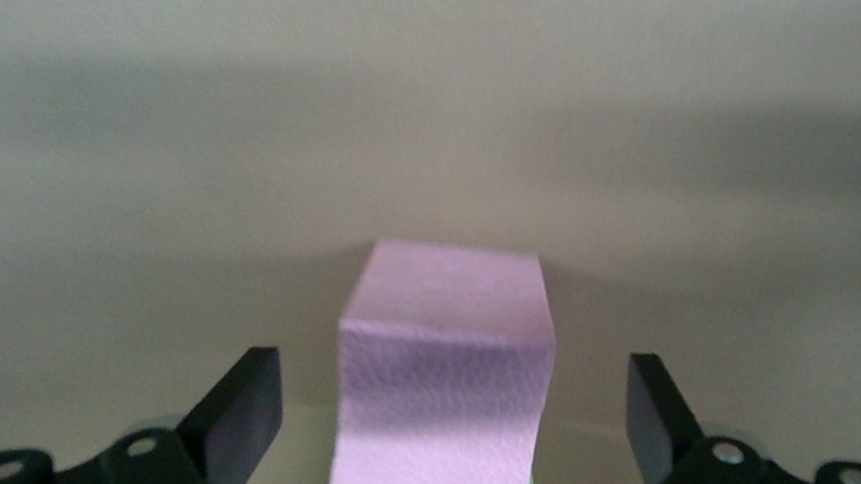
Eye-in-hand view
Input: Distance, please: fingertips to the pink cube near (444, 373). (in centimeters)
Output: roughly 0.6 cm
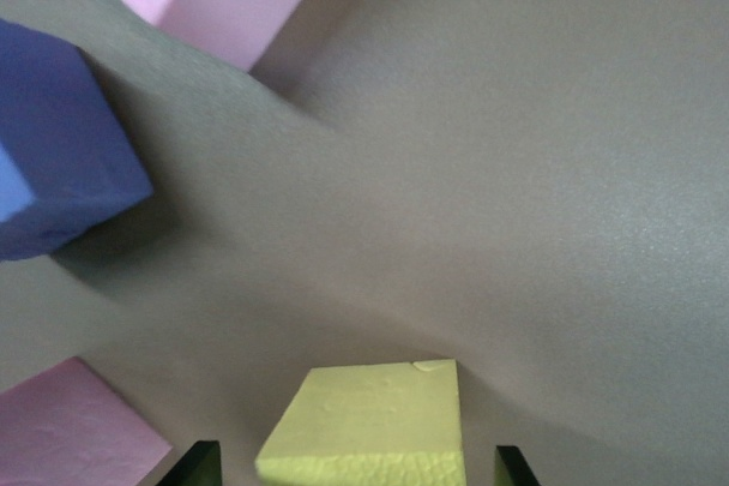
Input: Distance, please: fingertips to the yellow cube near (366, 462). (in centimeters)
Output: roughly 4.1 cm
